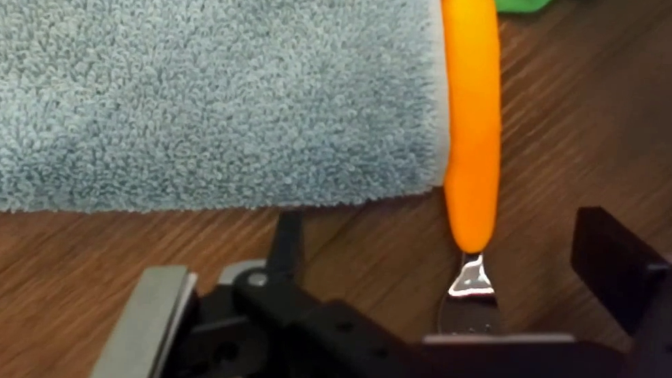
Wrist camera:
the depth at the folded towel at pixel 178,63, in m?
0.157
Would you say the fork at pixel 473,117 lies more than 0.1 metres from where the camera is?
yes
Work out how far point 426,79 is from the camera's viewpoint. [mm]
156
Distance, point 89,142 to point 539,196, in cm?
15.4
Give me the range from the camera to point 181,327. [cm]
10.2
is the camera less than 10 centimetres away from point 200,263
no
